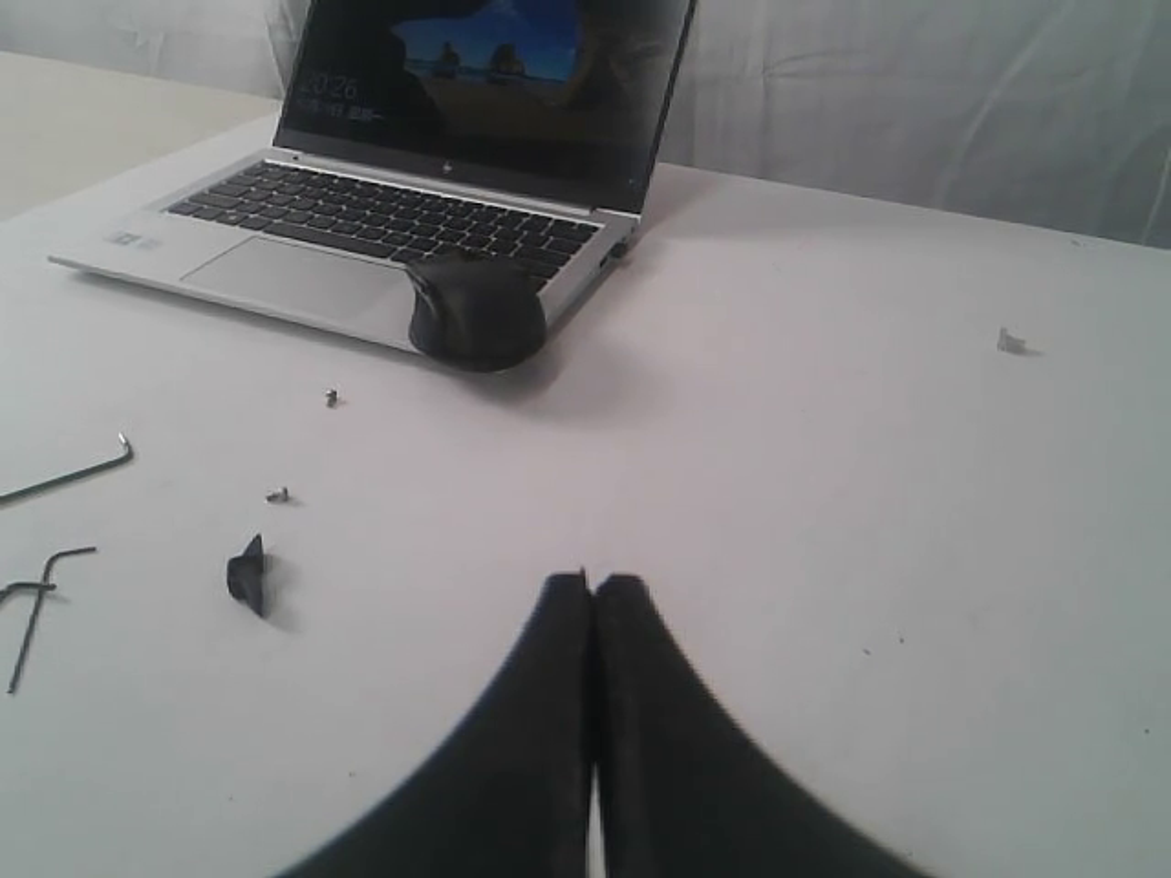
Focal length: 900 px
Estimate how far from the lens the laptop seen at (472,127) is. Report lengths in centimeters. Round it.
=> 64 centimeters
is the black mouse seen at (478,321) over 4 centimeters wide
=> yes
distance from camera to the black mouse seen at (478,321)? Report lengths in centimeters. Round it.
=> 44 centimeters
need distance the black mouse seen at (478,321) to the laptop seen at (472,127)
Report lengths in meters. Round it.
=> 0.25 meters
